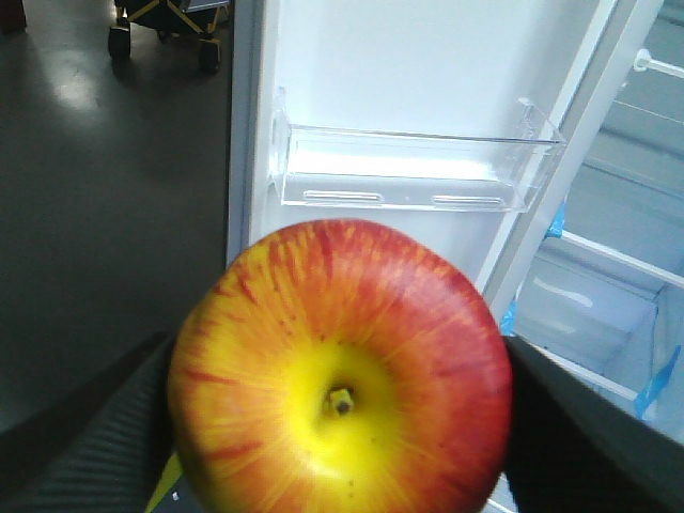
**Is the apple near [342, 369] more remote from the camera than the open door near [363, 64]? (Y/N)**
N

